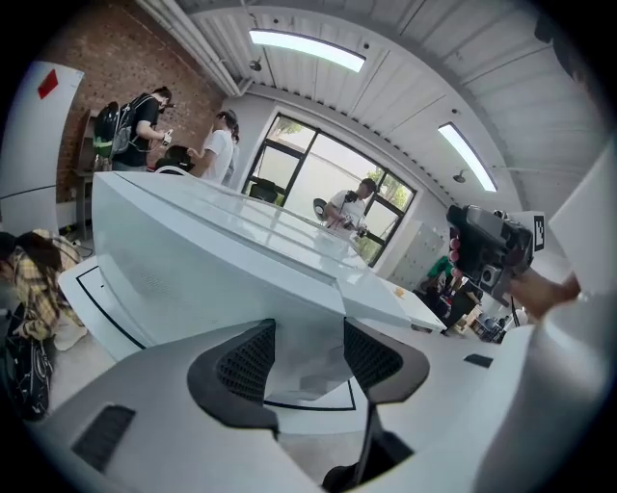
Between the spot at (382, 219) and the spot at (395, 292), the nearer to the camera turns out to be the spot at (395, 292).
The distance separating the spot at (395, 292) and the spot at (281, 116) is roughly 376 centimeters.
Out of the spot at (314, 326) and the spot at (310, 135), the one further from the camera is the spot at (310, 135).
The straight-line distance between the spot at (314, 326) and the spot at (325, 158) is 336 centimeters.
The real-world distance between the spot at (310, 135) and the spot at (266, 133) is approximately 94 centimeters.
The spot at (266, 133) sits 253 centimeters from the camera.
